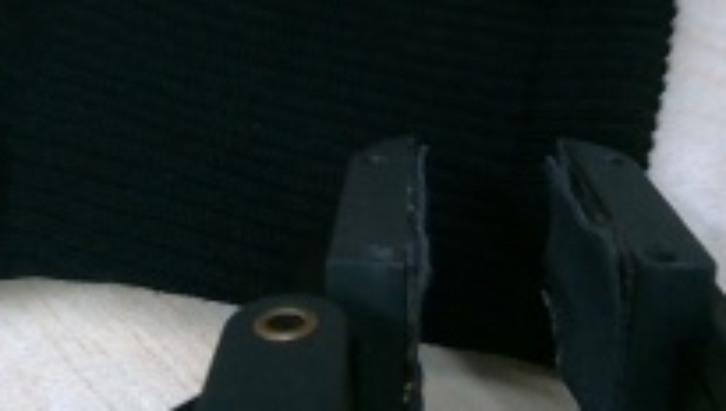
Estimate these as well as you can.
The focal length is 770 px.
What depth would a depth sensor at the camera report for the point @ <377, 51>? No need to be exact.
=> Depth: 122 mm.
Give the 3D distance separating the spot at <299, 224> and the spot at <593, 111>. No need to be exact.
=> Roughly 46 mm.
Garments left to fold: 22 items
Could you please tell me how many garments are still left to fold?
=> There are 22 items left to fold.
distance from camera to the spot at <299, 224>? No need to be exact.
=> The camera is 112 mm from the spot at <299, 224>.
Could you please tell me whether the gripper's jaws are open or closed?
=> Open
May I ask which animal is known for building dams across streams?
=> The beaver
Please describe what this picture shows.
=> A dark gripper with two separated jaws is positioned over a black ribbed piece of fabric lying on a pale surface.
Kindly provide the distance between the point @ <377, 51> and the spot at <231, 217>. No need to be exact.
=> roughly 35 mm
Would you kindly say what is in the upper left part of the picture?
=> It is a piece of dark, ribbed fabric.
